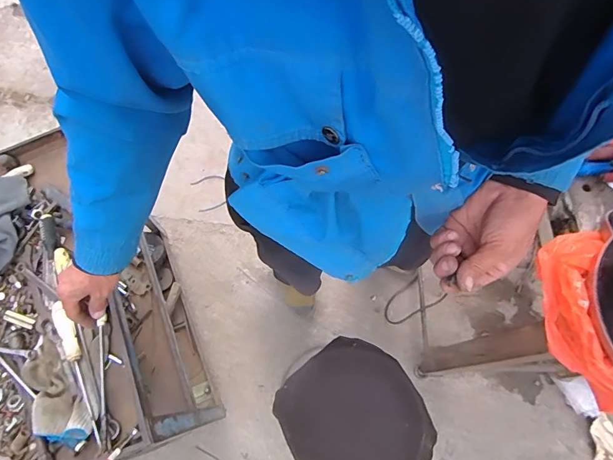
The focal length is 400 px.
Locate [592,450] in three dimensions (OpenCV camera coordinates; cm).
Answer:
(85.4, 66.4, 133.7)

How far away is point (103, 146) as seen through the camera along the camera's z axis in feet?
1.402

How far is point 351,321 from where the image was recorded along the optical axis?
55.06 inches

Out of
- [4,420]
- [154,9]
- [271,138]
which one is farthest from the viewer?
[4,420]

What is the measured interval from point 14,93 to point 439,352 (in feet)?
6.396

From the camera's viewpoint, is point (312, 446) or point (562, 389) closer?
point (312, 446)

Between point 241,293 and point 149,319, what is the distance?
1.435 ft

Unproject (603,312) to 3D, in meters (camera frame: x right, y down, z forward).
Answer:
(0.445, 0.124, 0.667)

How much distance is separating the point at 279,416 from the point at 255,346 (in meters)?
0.442

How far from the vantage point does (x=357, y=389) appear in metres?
0.913

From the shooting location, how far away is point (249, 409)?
4.264ft

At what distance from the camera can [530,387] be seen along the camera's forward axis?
1.376 metres

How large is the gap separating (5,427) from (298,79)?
766mm

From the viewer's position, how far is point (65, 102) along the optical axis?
1.289ft

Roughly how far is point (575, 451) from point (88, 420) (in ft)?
4.657

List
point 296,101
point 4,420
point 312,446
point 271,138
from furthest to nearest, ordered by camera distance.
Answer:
point 312,446 → point 4,420 → point 271,138 → point 296,101

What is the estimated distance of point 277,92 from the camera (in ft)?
0.838

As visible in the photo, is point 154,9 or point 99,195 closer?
point 154,9

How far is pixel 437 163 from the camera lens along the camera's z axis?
25.4cm

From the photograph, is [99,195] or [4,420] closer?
[99,195]

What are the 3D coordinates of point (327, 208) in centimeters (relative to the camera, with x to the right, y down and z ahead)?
(2.1, -2.4, 44.5)

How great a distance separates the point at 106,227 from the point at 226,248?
95.9 cm

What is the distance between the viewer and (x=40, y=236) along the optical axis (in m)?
0.735
